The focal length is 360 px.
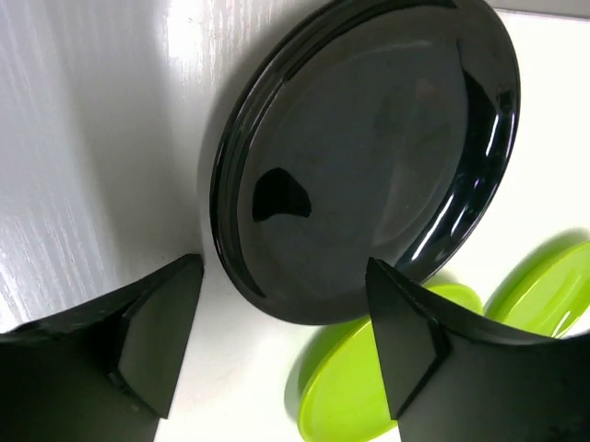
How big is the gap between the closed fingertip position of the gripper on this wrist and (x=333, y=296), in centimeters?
4.5

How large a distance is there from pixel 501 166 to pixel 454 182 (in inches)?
0.94

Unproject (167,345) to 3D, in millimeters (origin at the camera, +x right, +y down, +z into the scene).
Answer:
(-40, 38, 113)

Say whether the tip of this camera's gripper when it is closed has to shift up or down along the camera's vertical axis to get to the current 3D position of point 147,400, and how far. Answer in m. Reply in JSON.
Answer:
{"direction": "down", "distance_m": 0.032}

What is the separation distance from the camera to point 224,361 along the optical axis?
18.5 cm

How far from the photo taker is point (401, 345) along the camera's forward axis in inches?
3.78

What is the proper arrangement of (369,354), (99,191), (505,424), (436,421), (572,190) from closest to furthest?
(505,424) → (436,421) → (99,191) → (369,354) → (572,190)

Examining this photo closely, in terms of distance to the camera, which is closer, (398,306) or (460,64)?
(398,306)

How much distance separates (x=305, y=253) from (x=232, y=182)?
53 mm

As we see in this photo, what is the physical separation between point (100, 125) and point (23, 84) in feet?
0.068

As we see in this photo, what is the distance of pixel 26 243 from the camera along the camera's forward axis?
0.385ft

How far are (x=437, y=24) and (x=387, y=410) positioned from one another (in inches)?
10.36

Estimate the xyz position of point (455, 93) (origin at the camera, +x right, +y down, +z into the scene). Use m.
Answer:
(0.070, -0.057, 0.156)

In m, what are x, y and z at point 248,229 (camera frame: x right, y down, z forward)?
(-0.018, 0.002, 0.140)

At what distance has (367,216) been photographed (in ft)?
0.555

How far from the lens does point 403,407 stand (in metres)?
0.094

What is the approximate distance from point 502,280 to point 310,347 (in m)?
0.168

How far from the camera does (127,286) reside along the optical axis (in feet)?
0.342

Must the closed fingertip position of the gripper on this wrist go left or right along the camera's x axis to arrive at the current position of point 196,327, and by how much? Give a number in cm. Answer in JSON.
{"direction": "left", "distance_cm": 3.9}

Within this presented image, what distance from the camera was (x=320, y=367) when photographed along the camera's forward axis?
209mm

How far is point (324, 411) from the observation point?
9.49 inches

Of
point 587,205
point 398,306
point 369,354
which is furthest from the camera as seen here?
point 587,205

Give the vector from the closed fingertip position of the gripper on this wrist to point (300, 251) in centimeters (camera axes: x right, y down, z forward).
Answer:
(0.8, -0.5, 1.0)

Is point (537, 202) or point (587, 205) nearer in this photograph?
point (537, 202)

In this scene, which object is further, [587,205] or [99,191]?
[587,205]

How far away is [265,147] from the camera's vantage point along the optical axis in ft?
0.415

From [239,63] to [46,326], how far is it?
0.093 meters
